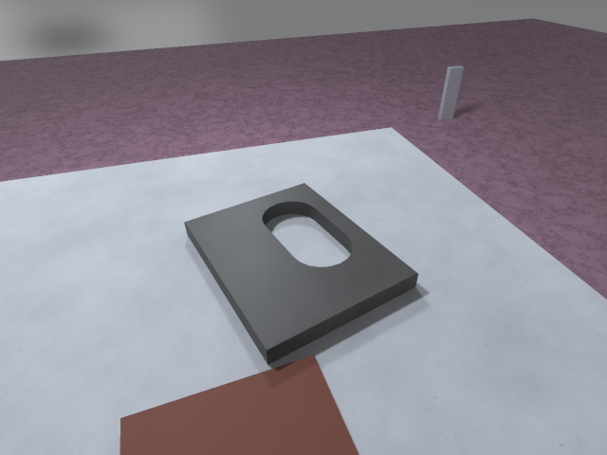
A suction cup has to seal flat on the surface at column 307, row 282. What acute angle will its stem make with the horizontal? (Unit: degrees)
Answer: 90 degrees
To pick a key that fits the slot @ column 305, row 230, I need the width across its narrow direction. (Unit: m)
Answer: 0.046 metres
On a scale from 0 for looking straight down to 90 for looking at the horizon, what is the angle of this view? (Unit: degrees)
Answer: 54 degrees
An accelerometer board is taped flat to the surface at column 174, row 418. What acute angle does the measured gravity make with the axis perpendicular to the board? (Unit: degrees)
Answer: 0 degrees
